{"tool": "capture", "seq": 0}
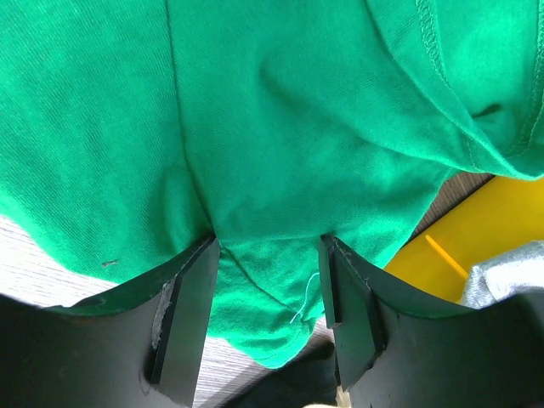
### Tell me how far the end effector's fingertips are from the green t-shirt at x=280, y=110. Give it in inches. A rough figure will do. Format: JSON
{"result_in": 2}

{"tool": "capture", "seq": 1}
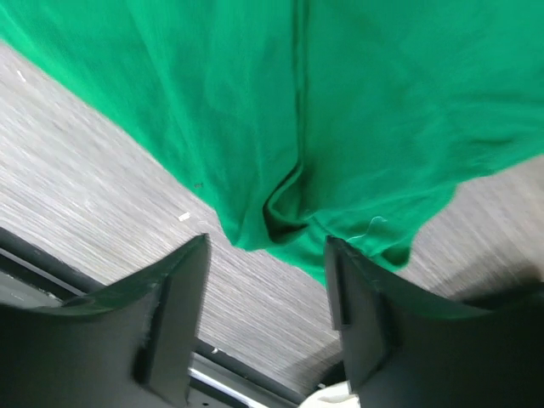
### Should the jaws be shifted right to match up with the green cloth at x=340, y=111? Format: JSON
{"result": true}

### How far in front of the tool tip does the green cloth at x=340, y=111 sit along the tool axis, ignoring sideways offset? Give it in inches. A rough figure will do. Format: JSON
{"result_in": 2}

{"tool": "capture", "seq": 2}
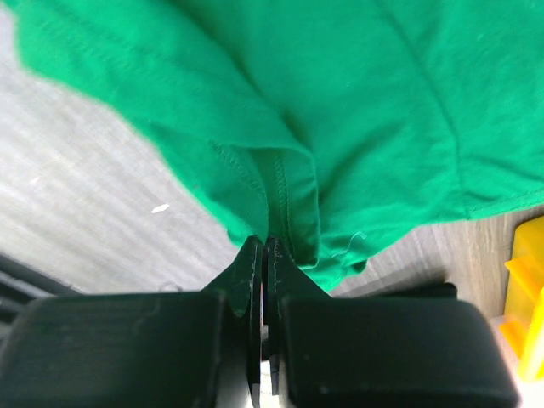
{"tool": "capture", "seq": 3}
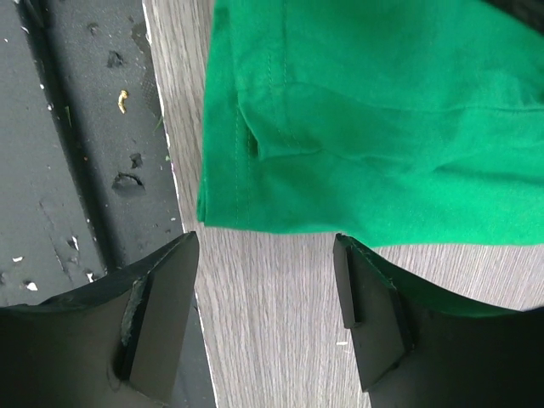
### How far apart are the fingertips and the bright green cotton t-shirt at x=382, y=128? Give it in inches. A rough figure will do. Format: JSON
{"result_in": 3}

